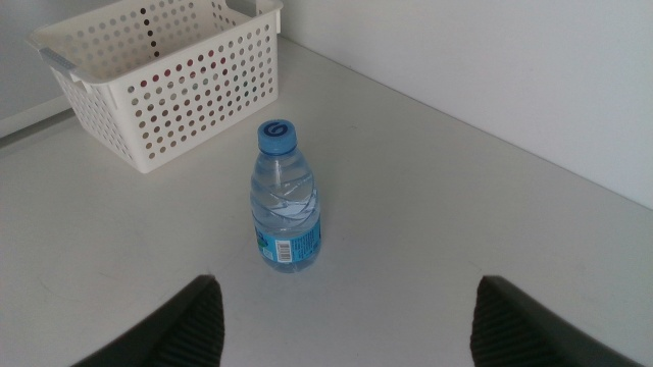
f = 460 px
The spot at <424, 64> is 2.4 inches above the work surface.
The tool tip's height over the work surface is 11.2 inches.
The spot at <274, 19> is 5.3 inches above the work surface.
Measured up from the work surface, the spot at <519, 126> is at 1.1 inches.
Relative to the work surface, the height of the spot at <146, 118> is 3.4 inches.
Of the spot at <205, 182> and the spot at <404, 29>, the spot at <205, 182> is lower.
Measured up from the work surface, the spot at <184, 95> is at 3.6 inches.
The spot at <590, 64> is 5.4 inches above the work surface.
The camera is 15.3 inches above the work surface.
